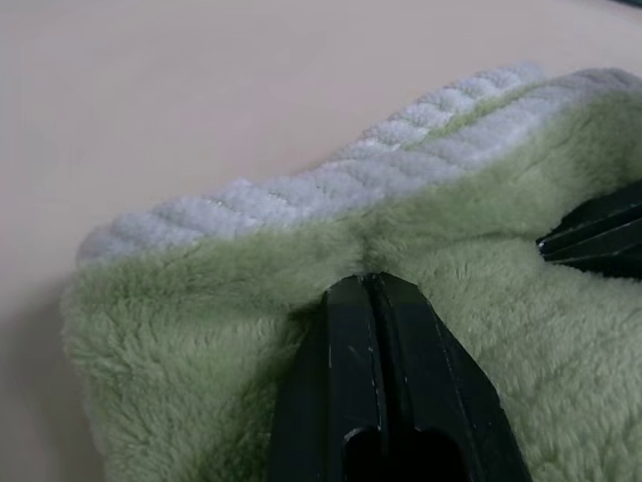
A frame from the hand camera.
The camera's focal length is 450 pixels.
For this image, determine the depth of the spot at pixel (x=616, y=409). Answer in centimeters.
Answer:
6.7 cm.
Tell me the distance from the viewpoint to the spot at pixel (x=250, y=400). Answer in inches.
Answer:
3.1 in.
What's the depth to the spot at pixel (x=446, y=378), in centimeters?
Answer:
6.2 cm.
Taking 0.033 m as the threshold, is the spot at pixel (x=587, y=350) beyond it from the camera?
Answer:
Yep.
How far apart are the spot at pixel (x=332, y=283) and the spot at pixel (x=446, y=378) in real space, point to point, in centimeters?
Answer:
3.2 cm.
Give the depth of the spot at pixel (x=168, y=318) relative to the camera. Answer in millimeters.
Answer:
77 mm.
